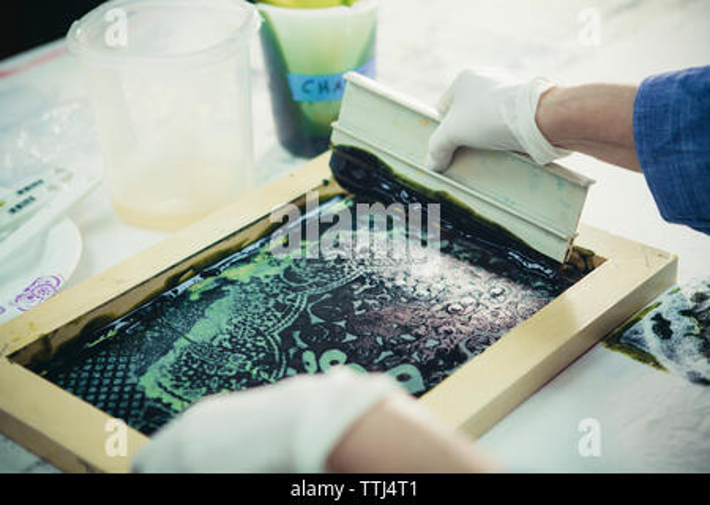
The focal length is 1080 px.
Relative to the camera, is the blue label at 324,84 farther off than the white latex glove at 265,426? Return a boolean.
True
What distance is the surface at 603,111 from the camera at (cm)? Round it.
Depth: 80 centimeters.
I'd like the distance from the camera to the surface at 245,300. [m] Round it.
It's roughly 0.83 meters from the lens.
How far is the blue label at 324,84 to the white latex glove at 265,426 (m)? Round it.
It's about 0.48 meters.
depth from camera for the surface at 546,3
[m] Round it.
Looks like 1.35 meters.
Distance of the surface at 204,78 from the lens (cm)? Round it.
Roughly 88 centimeters.
